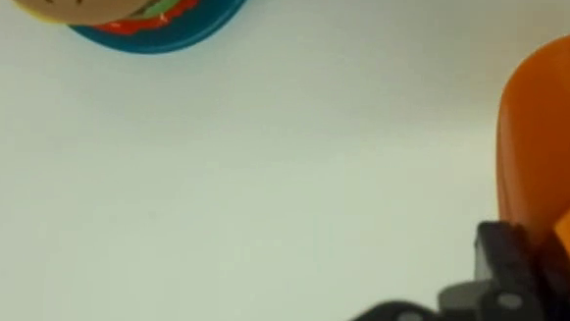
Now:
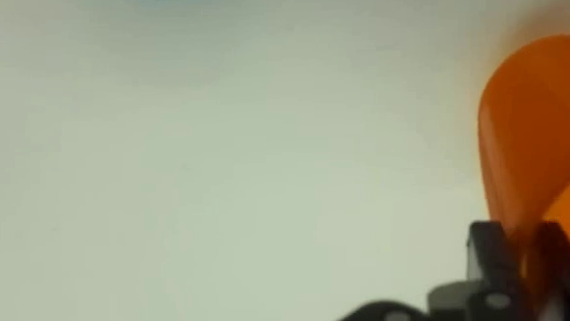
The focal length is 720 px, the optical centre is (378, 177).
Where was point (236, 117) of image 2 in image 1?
[213, 168]
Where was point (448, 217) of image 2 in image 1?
[407, 266]
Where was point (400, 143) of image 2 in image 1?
[368, 198]
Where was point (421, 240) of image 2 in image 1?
[380, 287]
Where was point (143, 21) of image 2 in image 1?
[129, 75]
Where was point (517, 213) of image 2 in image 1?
moved
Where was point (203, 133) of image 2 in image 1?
[178, 183]
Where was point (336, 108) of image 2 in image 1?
[310, 164]
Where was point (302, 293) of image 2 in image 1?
out of view
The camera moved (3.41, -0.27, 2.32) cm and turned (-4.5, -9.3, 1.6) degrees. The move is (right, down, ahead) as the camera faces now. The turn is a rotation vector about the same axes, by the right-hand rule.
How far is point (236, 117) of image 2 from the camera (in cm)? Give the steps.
Same point in image 1: (213, 168)
Lens distortion: small
With the camera's turn undone = (213, 168) rotated by (4.5, 9.3, -1.6) degrees = (331, 115)
Disparity in x = 331 - 236 = 95 px
Pixels from centre = 331 - 378 = -47 px
Depth = (focal length × move right - pixels from centre × move ahead) / disparity = (720 × 3.41 - (-47) × 2.32) / 95 = (2455.2 - (-109.04)) / 95 = 2564.24 / 95 = 27.0 cm
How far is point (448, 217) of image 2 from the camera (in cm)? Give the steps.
Same point in image 1: (407, 266)
Lens distortion: small
With the camera's turn undone = (407, 266) rotated by (4.5, 9.3, -1.6) degrees = (527, 208)
Disparity in x = 527 - 448 = 79 px
Pixels from centre = 527 - 378 = 149 px
Depth = (focal length × move right - pixels from centre × move ahead) / disparity = (720 × 3.41 - 149 × 2.32) / 79 = (2455.2 - 345.68) / 79 = 2109.52 / 79 = 26.7 cm
